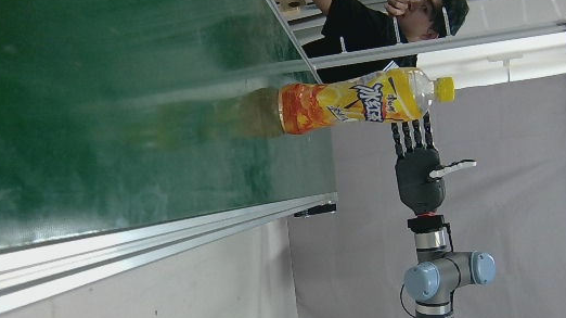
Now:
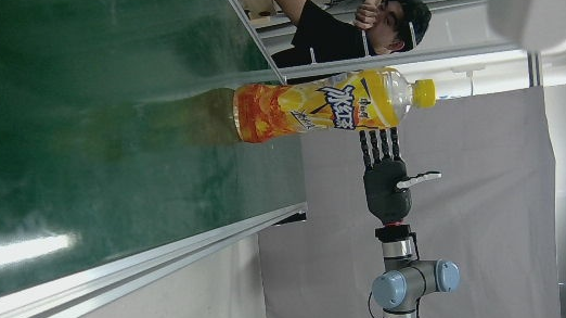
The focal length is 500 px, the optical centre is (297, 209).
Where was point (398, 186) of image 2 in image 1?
[431, 175]
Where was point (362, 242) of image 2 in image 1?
[394, 234]
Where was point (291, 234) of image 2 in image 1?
[321, 226]
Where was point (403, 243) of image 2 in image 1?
[437, 234]
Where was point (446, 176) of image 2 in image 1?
[481, 165]
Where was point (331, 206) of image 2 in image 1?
[362, 198]
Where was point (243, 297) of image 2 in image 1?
[273, 289]
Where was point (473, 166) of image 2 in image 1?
[510, 155]
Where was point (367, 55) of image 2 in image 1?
[398, 43]
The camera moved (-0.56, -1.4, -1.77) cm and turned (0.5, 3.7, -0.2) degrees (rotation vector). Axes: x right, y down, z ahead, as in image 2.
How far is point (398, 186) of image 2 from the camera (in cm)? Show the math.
Same point in image 1: (431, 175)
Lens distortion: small
Without the rotation = (431, 175) rotated by (-0.5, -3.7, 0.2) degrees = (397, 180)
Disparity in y = 180 - 186 = -6 px, too small to triangulate
Estimated depth ≈ 121.9 cm
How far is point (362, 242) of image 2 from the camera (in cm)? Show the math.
Same point in image 1: (394, 234)
Lens distortion: small
Without the rotation = (394, 234) rotated by (-0.5, -3.7, 0.2) degrees = (361, 238)
Disparity in y = 238 - 242 = -4 px, too small to triangulate
Estimated depth ≈ 159.0 cm
